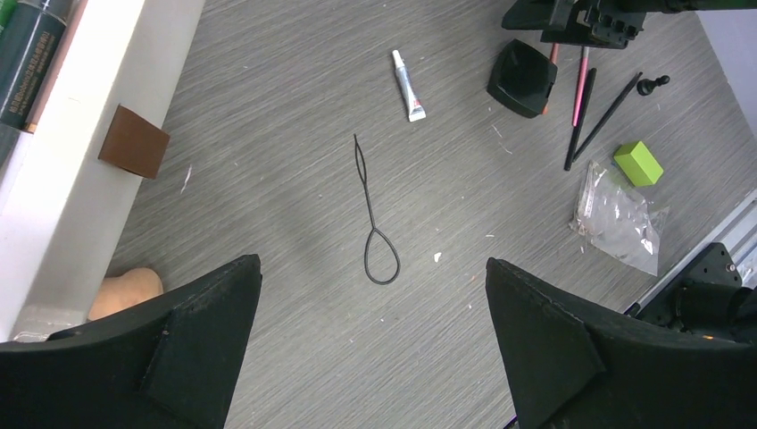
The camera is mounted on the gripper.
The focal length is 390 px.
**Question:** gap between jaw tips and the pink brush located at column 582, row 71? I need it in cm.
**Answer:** The fingertips are 44cm from the pink brush located at column 582, row 71.

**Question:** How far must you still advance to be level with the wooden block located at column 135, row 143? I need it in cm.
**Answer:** 3cm.

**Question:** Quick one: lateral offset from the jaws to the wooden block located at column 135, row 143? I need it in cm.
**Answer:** Approximately 9cm left.

